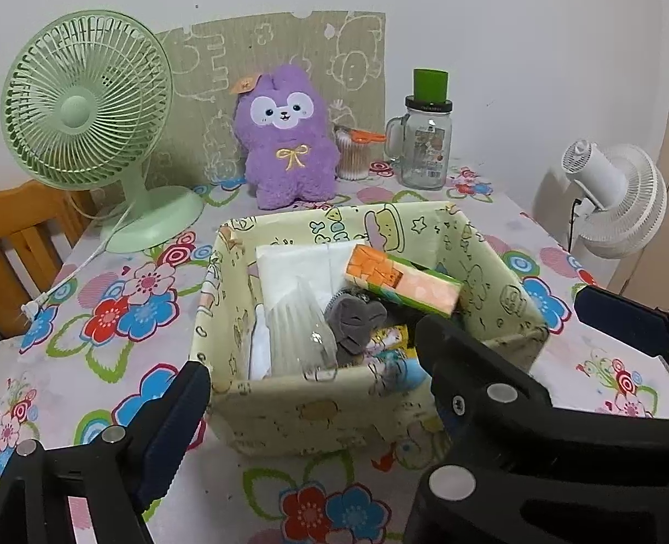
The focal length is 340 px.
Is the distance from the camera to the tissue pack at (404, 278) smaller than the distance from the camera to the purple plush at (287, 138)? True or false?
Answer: True.
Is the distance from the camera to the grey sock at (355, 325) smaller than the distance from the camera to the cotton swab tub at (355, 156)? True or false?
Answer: True.
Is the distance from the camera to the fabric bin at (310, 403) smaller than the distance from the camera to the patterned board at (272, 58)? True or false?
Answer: True.
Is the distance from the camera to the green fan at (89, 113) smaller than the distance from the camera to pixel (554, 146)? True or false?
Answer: True.
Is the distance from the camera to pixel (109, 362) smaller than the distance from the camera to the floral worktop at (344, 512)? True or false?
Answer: False.
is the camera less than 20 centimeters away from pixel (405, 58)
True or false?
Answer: False.
